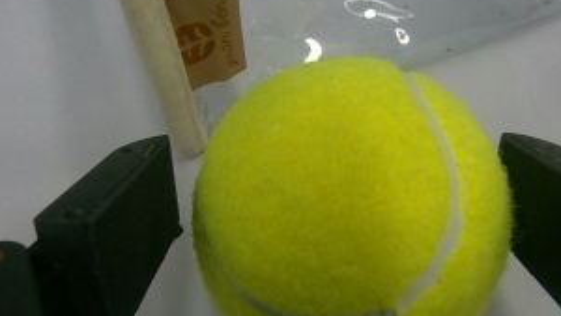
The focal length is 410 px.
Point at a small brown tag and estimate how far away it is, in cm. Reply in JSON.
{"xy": [201, 4], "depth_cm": 9.0}
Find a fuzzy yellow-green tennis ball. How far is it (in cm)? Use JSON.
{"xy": [352, 221], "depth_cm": 6.7}
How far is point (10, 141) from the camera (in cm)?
14.3
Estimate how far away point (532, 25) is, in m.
0.14
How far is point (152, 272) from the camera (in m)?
0.08
